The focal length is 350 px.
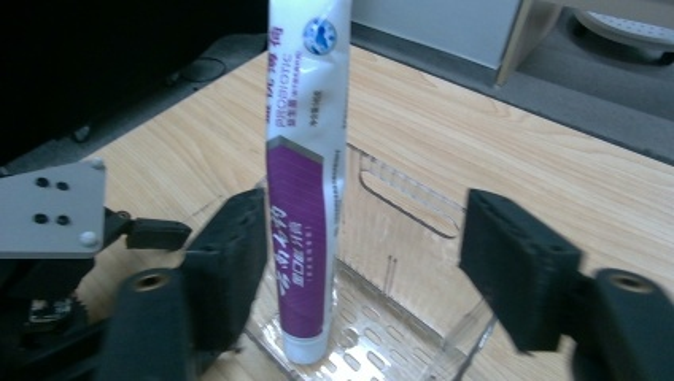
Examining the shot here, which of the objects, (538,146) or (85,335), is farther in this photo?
(538,146)

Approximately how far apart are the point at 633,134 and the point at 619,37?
0.473 meters

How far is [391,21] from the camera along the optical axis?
1.433 m

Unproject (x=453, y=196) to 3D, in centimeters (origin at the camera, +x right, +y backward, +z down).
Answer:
(9.8, -28.7, 0.5)

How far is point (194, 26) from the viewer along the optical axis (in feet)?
4.411

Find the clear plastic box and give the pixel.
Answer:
[398,238]

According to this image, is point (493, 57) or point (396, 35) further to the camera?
point (396, 35)

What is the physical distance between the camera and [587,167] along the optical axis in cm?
29.6

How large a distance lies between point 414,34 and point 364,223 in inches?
55.22

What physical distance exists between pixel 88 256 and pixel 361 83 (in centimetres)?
31.8

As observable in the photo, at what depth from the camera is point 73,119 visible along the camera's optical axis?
118.5cm

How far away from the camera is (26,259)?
14.1cm

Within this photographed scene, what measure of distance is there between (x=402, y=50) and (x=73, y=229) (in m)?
1.467

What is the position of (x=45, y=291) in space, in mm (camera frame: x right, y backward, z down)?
(-129, -152, 45)

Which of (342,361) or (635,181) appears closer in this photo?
(342,361)

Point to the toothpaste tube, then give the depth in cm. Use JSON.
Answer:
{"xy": [307, 197], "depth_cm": 15.8}

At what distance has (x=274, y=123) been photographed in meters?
0.145

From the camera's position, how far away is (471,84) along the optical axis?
4.321ft

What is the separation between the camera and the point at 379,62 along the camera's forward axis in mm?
419
